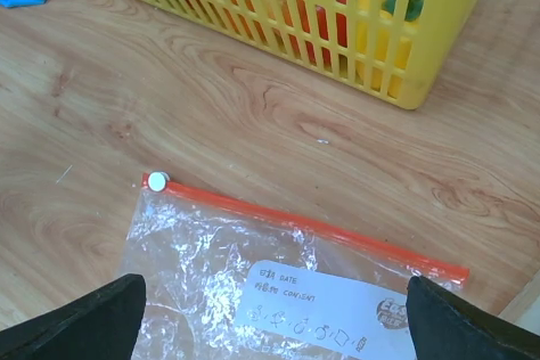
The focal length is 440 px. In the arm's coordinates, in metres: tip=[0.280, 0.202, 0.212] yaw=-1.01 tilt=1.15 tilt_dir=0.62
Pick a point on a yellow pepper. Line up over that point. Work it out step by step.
Yellow pepper: pixel (362, 1)
Where the gripper would land: (315, 324)
Error right in the image ≈ 0.038 m
Error up in the image ≈ 0.172 m
Image right, in the arm's axes = (cos(yaw), sin(yaw)) = (cos(-1.01), sin(-1.01)) = (0.532, -0.847)
Image up, in the arm's axes = (-sin(yaw), cos(yaw)) = (0.847, 0.532)
Move = error right * image right + error up * image up = 0.038 * (0.532, -0.847) + 0.172 * (0.847, 0.532) = (0.166, 0.059) m
Target = tip + move = (0.280, 0.202) + (0.166, 0.059) = (0.446, 0.261) m
Distance to move = sqrt(0.166^2 + 0.059^2) = 0.176 m
Already lined up (within 0.02 m)? 0.176 >= 0.02, so no
